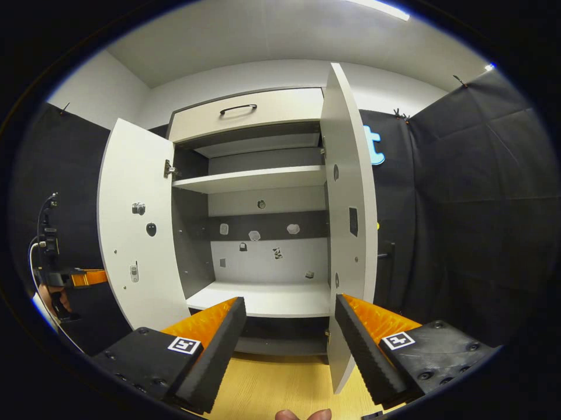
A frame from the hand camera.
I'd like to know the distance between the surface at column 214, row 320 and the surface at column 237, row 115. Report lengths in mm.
474 millimeters

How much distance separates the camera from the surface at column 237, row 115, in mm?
382 millimeters

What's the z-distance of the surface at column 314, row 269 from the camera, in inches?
23.1 inches

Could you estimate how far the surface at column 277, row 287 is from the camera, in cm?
56.7 centimeters

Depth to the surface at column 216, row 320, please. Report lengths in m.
0.087 meters

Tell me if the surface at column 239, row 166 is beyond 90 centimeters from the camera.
no

